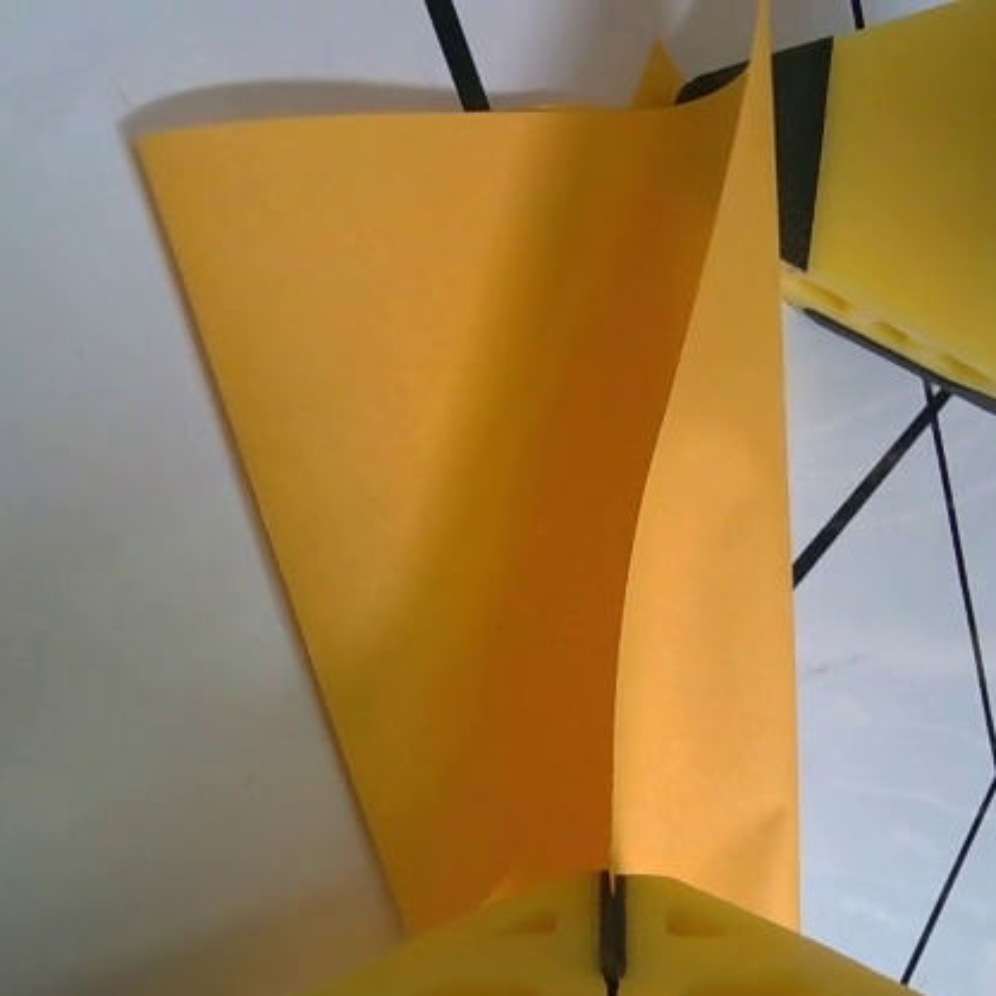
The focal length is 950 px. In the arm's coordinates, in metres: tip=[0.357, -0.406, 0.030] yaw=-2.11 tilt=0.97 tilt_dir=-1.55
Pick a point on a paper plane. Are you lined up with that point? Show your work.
Paper plane: at (488, 478)
Going straight down, the gripper lands at: (528, 897)
Gap right in the image ≈ -0.005 m
Gap up in the image ≈ 0.045 m
Image right, in the arm's axes = (cos(yaw), sin(yaw)) = (cos(-2.11), sin(-2.11)) = (-0.513, -0.858)
Image up, in the arm's axes = (-sin(yaw), cos(yaw)) = (0.858, -0.513)
Move = gap right · image right + gap up · image up = -0.005 · (-0.513, -0.858) + 0.045 · (0.858, -0.513) = (0.041, -0.019) m
New position = tip + move = (0.357, -0.406) + (0.041, -0.019) = (0.398, -0.425) m
Length of the move = √(0.041² + (-0.019)²) = 0.045 m
Lined up (within 0.02 m)? 0.045 ≥ 0.02, so no
